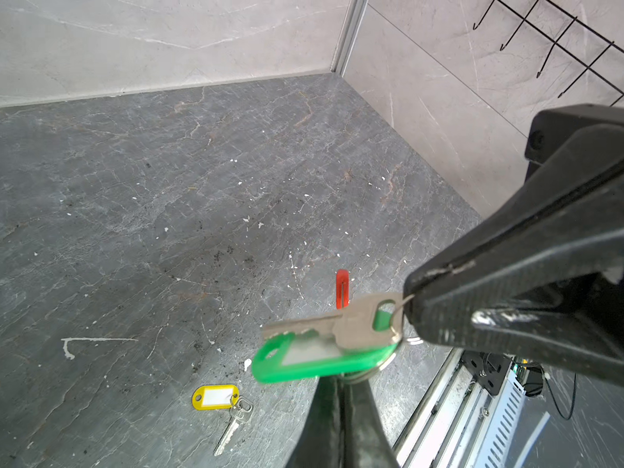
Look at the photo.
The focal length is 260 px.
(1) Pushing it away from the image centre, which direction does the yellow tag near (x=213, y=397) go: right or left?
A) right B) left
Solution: B
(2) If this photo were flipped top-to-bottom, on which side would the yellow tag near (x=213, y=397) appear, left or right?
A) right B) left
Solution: B
